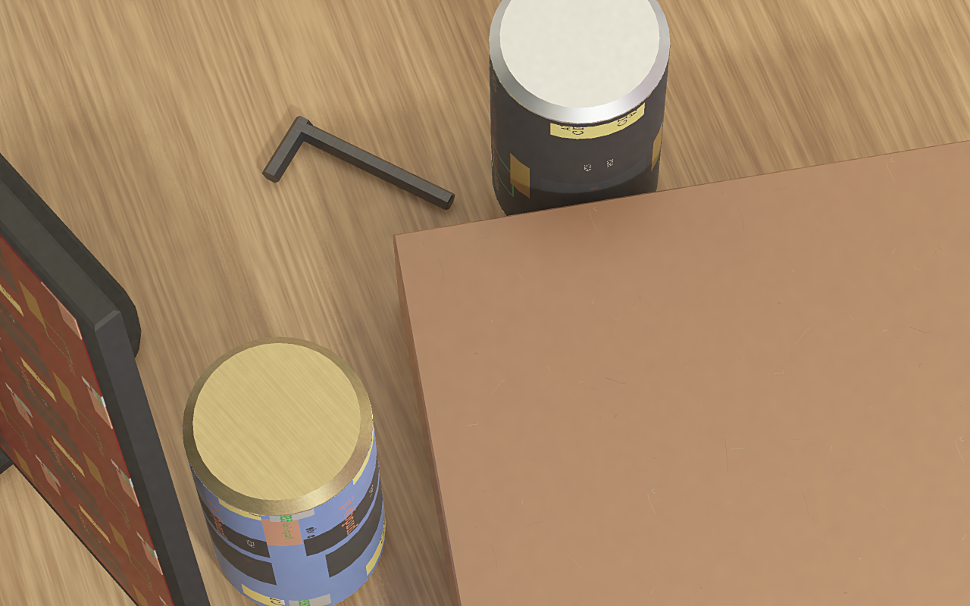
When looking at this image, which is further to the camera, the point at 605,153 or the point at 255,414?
the point at 605,153

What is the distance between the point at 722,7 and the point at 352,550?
292 millimetres

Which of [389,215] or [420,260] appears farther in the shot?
[389,215]

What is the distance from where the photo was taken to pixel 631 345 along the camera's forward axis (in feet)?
3.848

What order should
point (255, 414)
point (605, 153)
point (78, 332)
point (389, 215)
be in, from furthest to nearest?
point (389, 215) → point (605, 153) → point (255, 414) → point (78, 332)

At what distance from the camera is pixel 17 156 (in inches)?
50.23

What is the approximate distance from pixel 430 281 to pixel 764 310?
124 millimetres

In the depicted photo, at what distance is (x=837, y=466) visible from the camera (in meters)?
1.154

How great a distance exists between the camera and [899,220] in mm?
1191

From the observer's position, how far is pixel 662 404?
116.4 cm

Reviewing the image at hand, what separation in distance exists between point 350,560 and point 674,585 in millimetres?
120

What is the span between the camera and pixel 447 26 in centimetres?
129.6

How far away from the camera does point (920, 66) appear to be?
4.221ft

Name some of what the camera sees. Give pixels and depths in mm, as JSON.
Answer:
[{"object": "can", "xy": [576, 101], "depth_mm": 1147}]

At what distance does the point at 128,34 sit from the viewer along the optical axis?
1.297 meters

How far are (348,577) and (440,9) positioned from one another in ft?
0.834

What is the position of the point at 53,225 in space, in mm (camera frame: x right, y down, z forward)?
(-170, -31, 1253)

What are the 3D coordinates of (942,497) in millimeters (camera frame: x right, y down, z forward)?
(165, 70, 1149)
